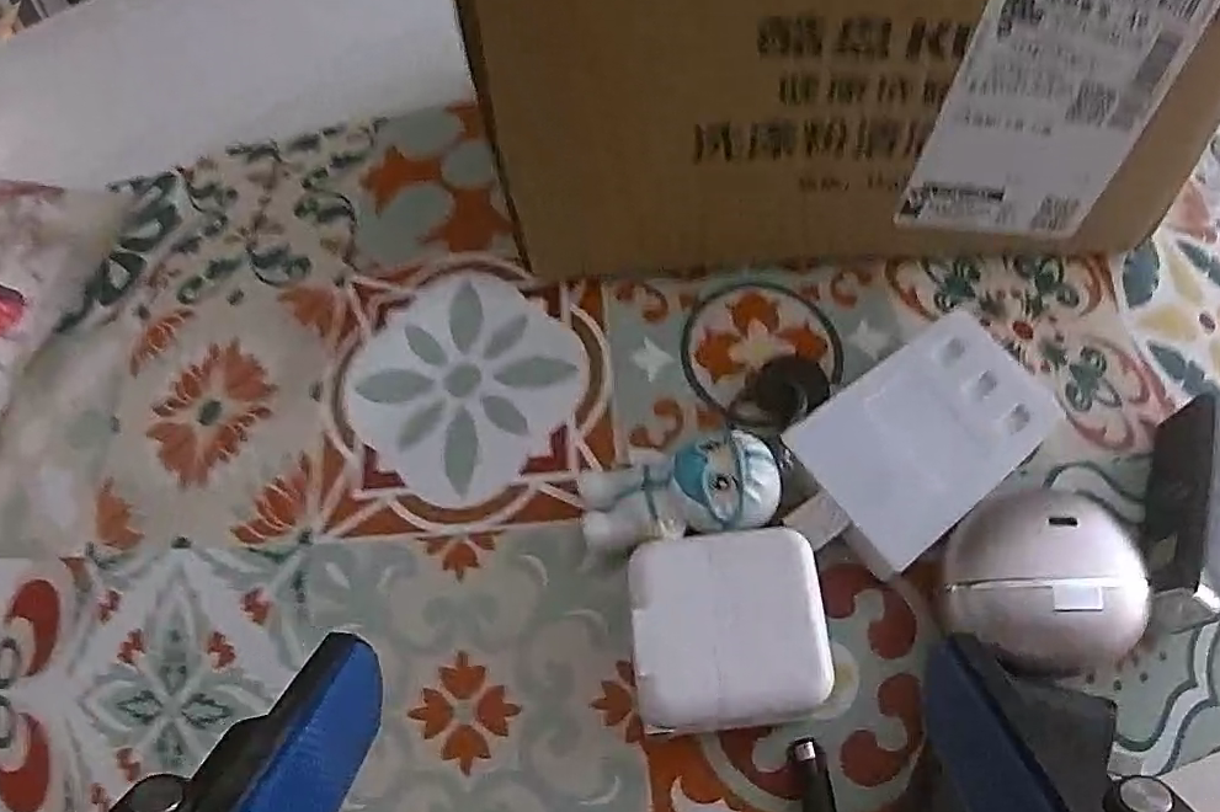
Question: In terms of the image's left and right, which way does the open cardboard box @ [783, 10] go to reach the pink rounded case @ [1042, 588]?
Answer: right

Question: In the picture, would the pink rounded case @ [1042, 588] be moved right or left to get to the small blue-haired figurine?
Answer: left

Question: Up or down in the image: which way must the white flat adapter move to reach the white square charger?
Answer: down

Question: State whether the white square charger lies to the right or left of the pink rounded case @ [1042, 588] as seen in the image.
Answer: left

